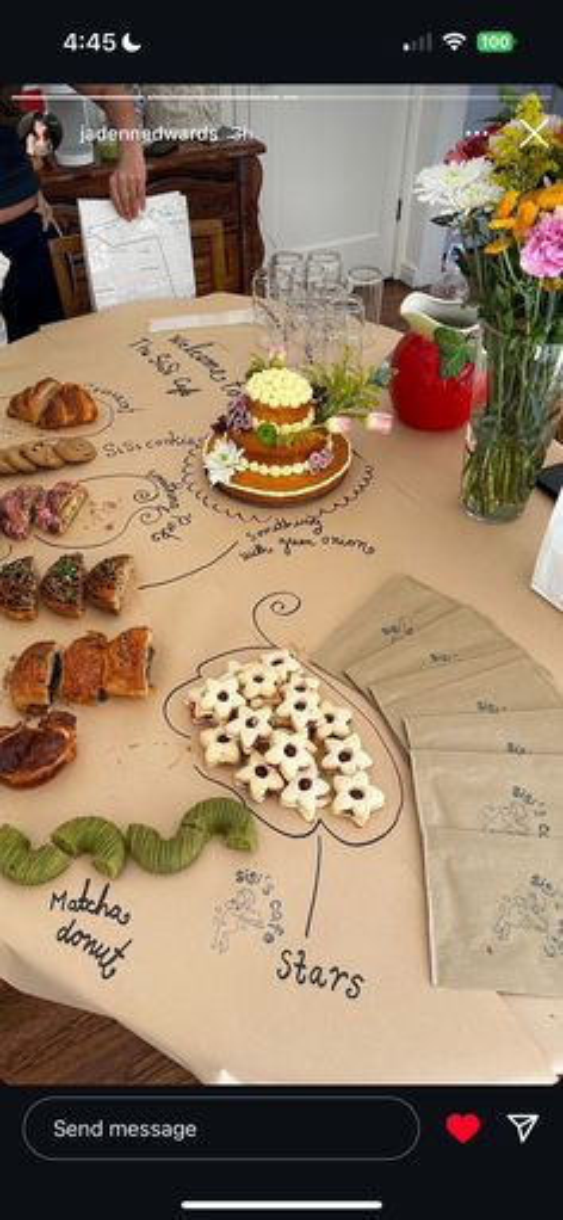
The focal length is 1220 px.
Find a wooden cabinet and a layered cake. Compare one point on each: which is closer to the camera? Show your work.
Wooden cabinet: pixel (203, 192), depth ≈ 382.3 cm
Layered cake: pixel (275, 442), depth ≈ 212.1 cm
Compare the depths: 212.1 < 382.3
Closer to the camera: layered cake
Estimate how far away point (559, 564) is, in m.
1.909
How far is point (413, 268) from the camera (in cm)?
509.1
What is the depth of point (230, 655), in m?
1.851
